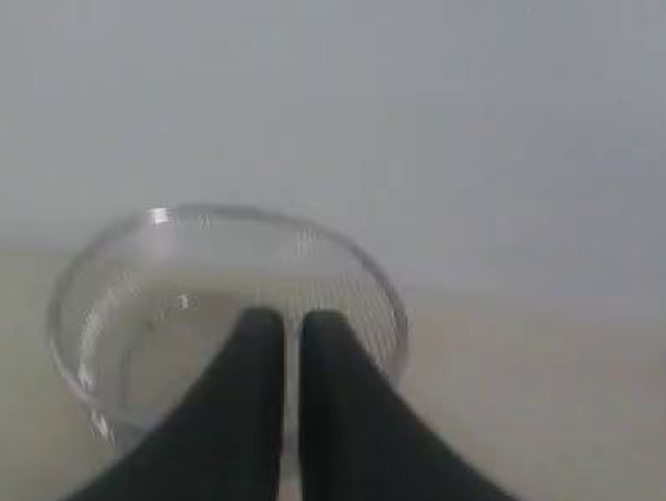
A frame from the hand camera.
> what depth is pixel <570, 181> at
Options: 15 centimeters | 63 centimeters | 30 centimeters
63 centimeters
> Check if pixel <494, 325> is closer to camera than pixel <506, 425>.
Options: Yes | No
No
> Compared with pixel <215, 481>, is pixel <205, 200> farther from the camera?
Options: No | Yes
Yes
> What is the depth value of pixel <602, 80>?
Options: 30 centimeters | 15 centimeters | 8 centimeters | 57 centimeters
57 centimeters
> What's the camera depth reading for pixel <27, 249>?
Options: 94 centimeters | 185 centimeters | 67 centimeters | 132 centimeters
67 centimeters
